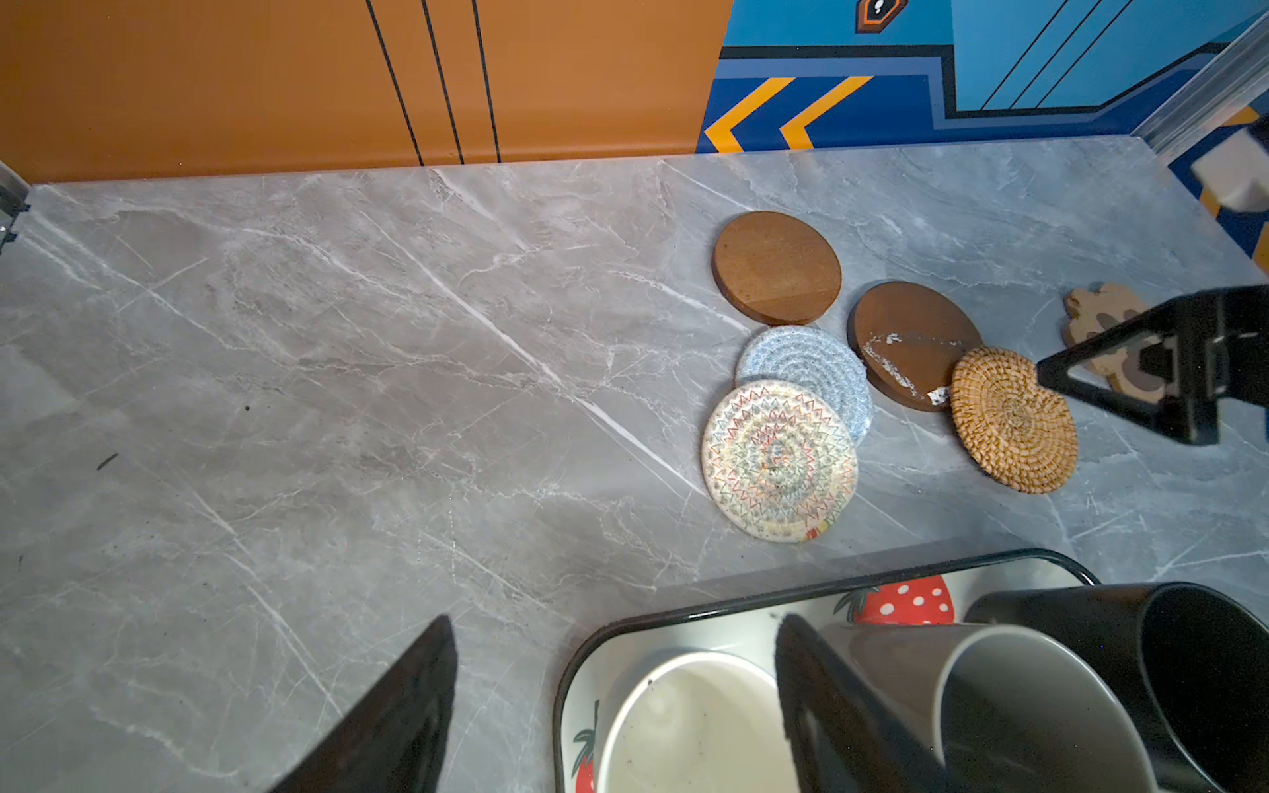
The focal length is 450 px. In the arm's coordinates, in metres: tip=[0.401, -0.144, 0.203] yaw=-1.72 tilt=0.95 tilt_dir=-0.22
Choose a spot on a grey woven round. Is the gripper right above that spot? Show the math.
Grey woven round: pixel (804, 356)
Going straight down, the gripper lands at: (583, 641)
Gap right in the image ≈ 0.168 m
Gap up in the image ≈ 0.184 m
Image right, in the arm's axes = (cos(yaw), sin(yaw)) = (cos(-1.72), sin(-1.72)) = (-0.149, -0.989)
Image up, in the arm's axes = (-sin(yaw), cos(yaw)) = (0.989, -0.149)
Move = gap right × image right + gap up × image up = 0.168 × (-0.149, -0.989) + 0.184 × (0.989, -0.149) = (0.157, -0.194) m
Goal = tip + move = (0.401, -0.144) + (0.157, -0.194) = (0.558, -0.338) m
Distance to move = √(0.157² + (-0.194)²) = 0.250 m
Lined up (within 0.02 m)? 0.250 ≥ 0.02, so no
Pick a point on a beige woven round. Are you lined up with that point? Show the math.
Beige woven round: pixel (1015, 425)
Going straight down, the gripper lands at: (583, 641)
Gap right in the image ≈ 0.324 m
Gap up in the image ≈ 0.134 m
Image right, in the arm's axes = (cos(yaw), sin(yaw)) = (cos(-1.72), sin(-1.72)) = (-0.149, -0.989)
Image up, in the arm's axes = (-sin(yaw), cos(yaw)) = (0.989, -0.149)
Move = gap right × image right + gap up × image up = 0.324 × (-0.149, -0.989) + 0.134 × (0.989, -0.149) = (0.084, -0.340) m
Goal = tip + move = (0.401, -0.144) + (0.084, -0.340) = (0.485, -0.484) m
Distance to move = √(0.084² + (-0.340)²) = 0.350 m
Lined up (within 0.02 m)? 0.350 ≥ 0.02, so no
